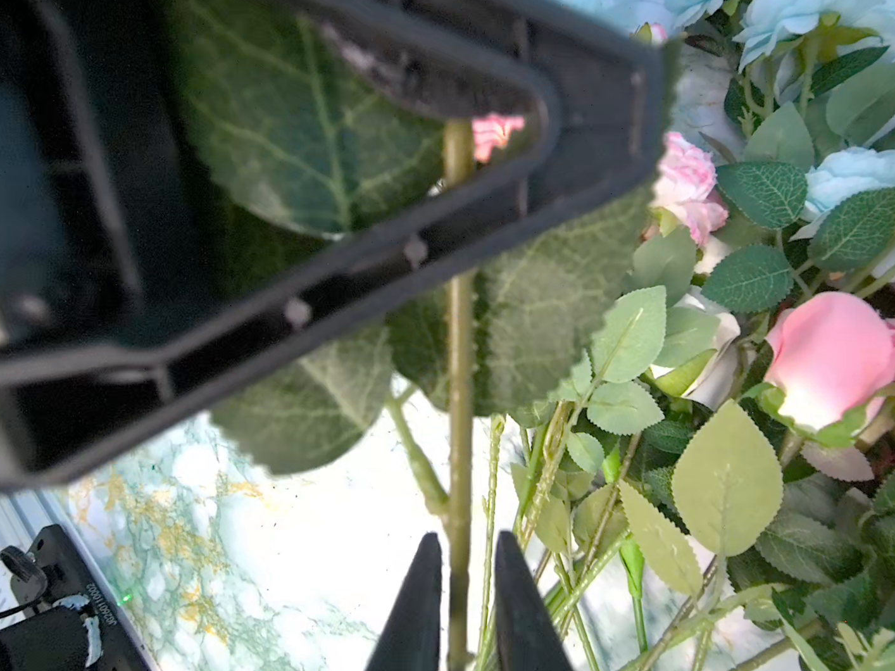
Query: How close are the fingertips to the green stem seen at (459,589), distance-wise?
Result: My estimate: 0.8 cm.
